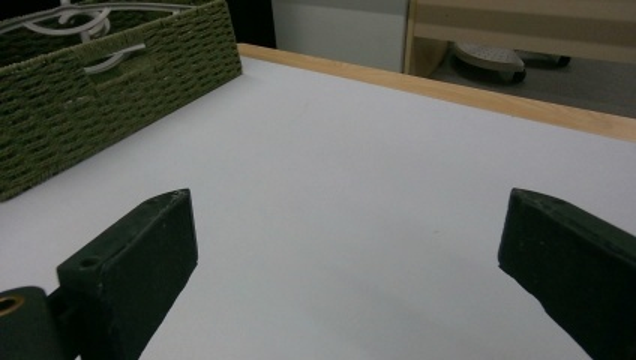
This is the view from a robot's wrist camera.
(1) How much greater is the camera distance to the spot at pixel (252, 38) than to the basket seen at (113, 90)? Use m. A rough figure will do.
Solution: 1.14
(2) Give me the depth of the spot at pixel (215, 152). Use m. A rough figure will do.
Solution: 0.40
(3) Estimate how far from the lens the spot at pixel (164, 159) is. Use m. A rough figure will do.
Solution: 0.39
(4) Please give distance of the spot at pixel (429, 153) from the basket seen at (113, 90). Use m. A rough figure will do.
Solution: 0.39
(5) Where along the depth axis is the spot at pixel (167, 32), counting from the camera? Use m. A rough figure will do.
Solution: 0.44
